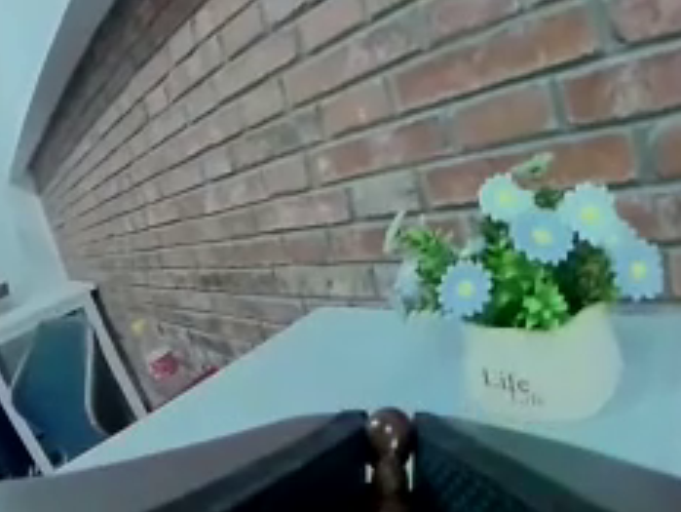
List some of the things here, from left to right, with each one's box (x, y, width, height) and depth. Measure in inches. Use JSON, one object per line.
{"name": "blue artificial flower", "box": [438, 260, 53, 59], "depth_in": 10.6}
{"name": "white flower pot", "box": [462, 304, 161, 117], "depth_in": 10.8}
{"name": "blue artificial flower", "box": [479, 173, 56, 49], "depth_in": 11.4}
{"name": "blue artificial flower", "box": [511, 205, 62, 61], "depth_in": 9.2}
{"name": "blue artificial flower", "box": [558, 184, 67, 65], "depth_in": 9.3}
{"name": "blue artificial flower", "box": [611, 237, 52, 64], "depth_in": 9.4}

